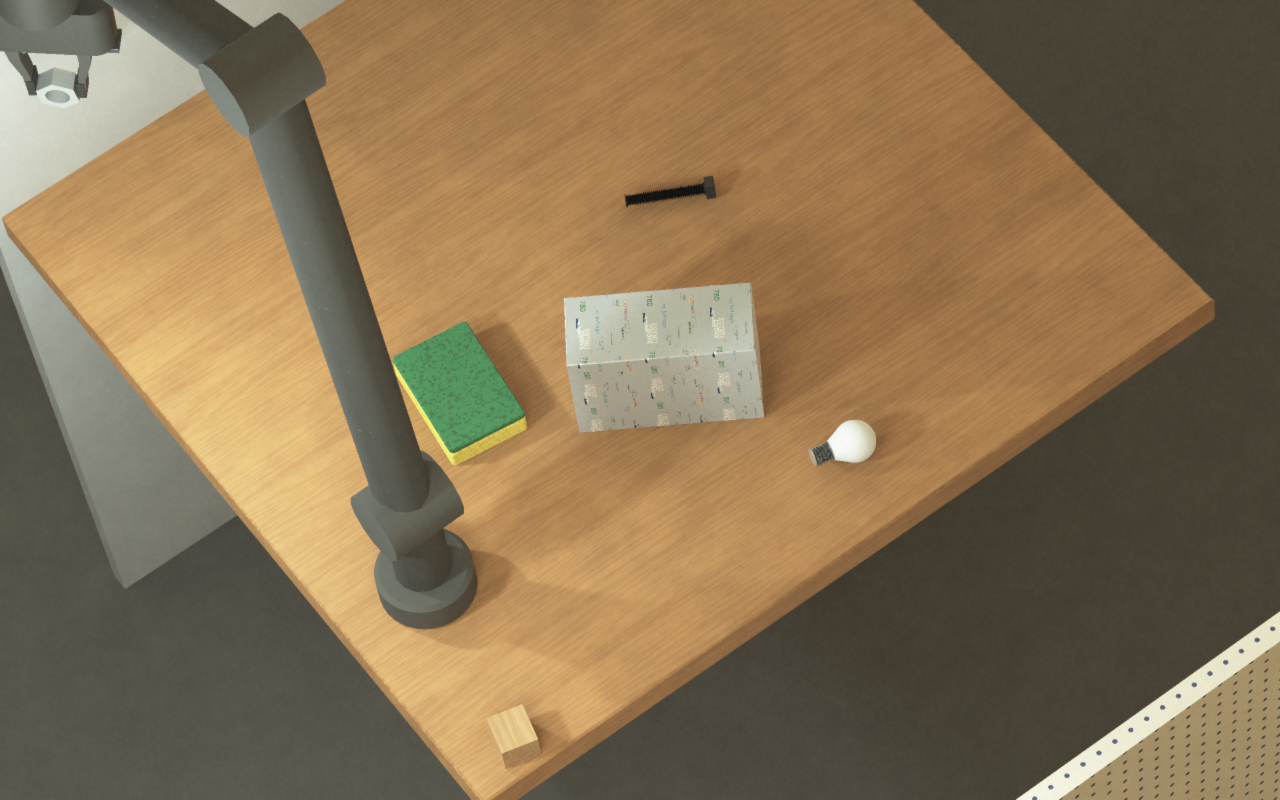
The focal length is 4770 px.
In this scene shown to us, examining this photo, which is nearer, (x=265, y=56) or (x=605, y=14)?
(x=265, y=56)

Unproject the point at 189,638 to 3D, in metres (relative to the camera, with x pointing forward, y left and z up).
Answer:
(4.625, 0.437, -0.231)

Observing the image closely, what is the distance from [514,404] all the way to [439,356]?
8.2cm

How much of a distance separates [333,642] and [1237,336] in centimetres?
93.8

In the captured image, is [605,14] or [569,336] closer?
[569,336]

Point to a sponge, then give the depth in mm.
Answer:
(460, 393), 3959 mm

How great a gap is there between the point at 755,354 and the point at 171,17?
0.655 metres

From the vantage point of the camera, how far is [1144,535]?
458.9cm

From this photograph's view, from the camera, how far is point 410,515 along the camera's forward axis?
3.750m

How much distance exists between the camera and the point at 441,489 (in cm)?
375.7

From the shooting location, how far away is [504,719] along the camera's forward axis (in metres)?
3.790

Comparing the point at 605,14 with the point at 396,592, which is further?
the point at 605,14

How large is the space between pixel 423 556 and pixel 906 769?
82.6 cm

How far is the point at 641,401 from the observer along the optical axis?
3.920 m

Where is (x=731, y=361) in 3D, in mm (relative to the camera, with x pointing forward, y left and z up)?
(3875, -74, 31)

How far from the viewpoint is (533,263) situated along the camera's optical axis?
405.3 cm

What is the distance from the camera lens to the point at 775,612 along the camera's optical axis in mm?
3867

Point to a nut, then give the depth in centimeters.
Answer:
[57, 88], 393.1 centimeters

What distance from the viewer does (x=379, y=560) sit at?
3.869 meters
